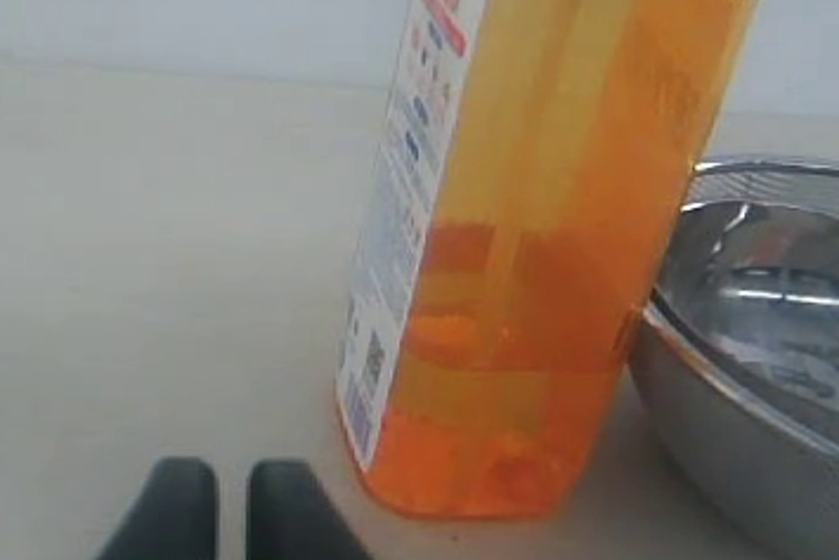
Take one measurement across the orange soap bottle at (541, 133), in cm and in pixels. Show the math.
True size ≈ 9.4 cm
Opposite edges: (391, 94), (690, 172)
Size in the image = √((690 − 391)² + (172 − 94)²) = 309 px
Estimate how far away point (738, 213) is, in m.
0.438
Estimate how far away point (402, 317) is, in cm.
35.1
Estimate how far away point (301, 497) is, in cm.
10.7
